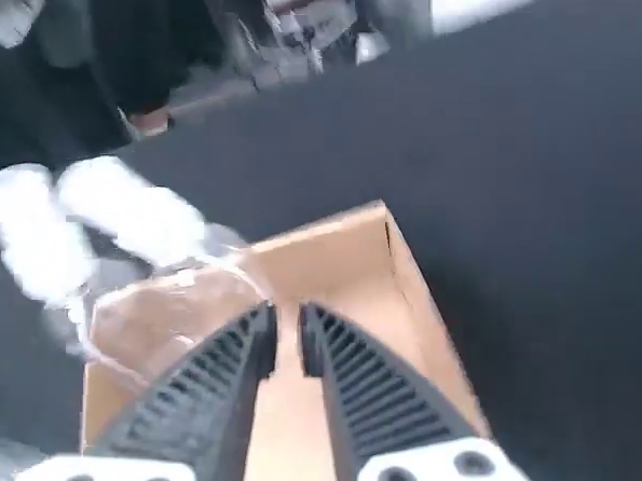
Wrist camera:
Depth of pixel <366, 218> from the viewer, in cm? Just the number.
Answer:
24.1
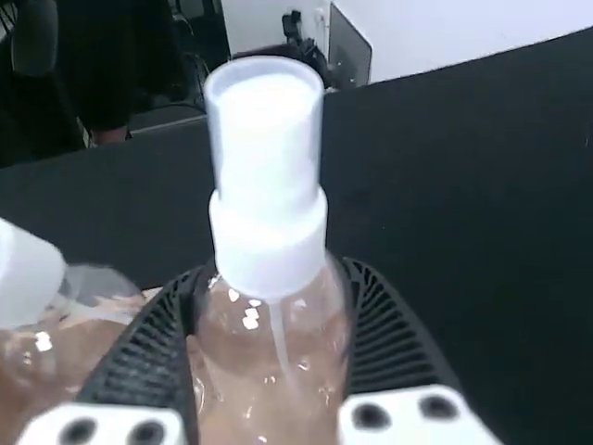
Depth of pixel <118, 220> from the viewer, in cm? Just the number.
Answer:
25.7
